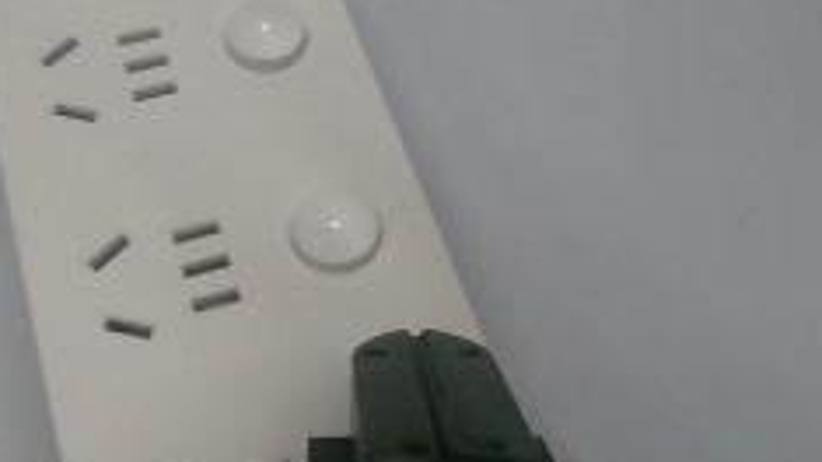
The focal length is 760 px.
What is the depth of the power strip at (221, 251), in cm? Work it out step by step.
True size ~ 6.6 cm
Edge pixels: (26, 292), (426, 210)
Size in pixels = sqrt((426 - 26)**2 + (292 - 210)**2) = 408 px
Depth = focal length * true size / size in pixels = 760 * 6.6 / 408 = 12.3 cm
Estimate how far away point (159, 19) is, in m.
0.139
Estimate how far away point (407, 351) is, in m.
0.091
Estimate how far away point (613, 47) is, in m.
0.182
